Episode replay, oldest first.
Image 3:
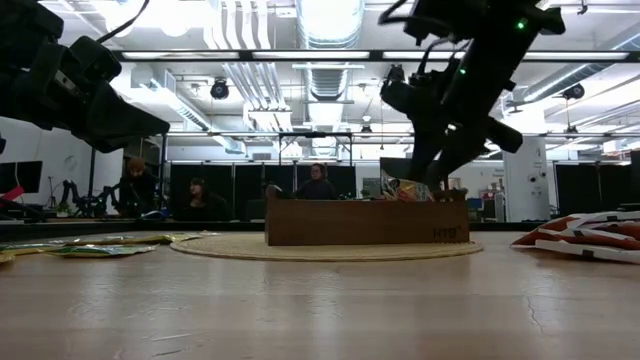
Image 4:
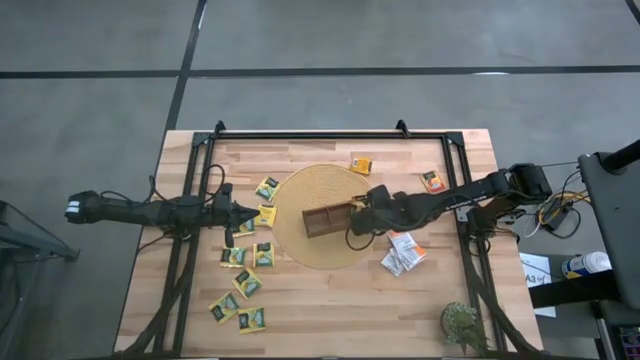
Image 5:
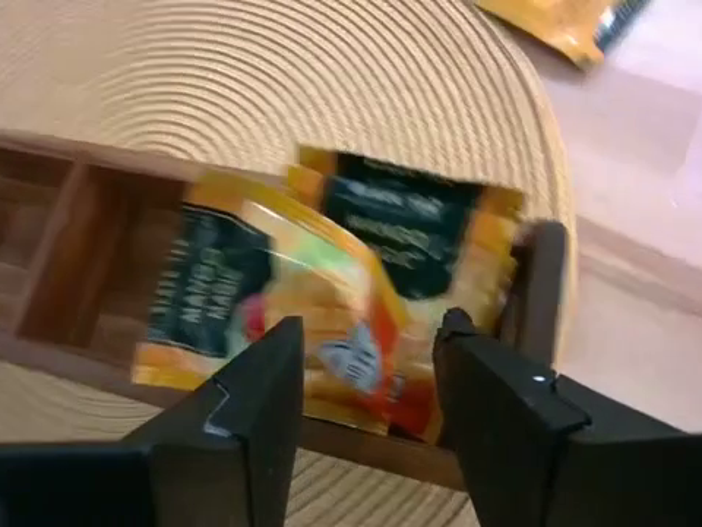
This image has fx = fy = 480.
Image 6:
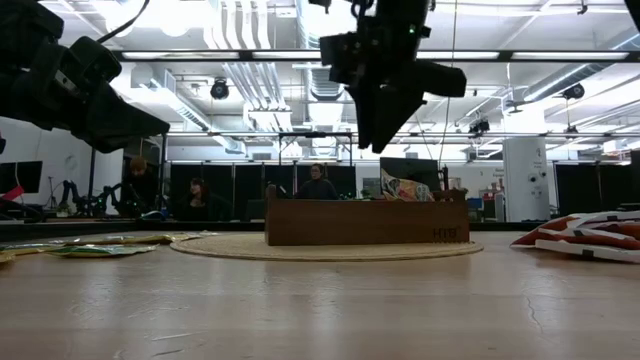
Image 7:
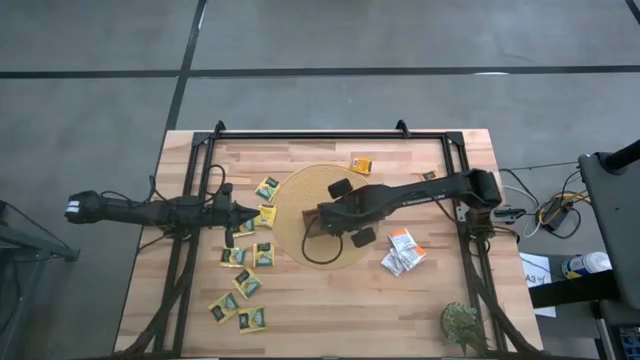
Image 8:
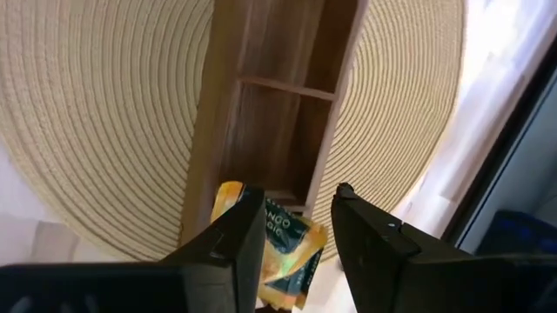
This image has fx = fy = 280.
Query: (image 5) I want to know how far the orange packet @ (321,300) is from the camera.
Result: Somewhere near 4.6 inches.
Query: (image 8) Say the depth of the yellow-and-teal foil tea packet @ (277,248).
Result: Somewhere near 6.2 inches.
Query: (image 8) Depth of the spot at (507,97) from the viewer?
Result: Depth: 13.5 inches.
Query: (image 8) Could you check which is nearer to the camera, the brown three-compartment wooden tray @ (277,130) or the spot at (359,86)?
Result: The brown three-compartment wooden tray @ (277,130) sits closer.
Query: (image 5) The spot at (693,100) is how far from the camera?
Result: Roughly 8.4 inches.
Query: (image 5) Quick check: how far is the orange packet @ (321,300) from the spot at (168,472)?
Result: Close to 3.1 inches.
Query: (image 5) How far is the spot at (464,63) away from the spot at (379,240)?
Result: About 5.4 inches, straight-line.
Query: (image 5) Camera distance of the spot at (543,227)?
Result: 5.0 inches or so.
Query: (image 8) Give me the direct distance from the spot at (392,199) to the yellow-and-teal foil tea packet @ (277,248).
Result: Somewhere around 7.8 inches.
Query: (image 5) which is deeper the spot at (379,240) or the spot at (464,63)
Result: The spot at (464,63), I'd say.
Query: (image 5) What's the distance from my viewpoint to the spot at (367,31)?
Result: About 9.2 inches.
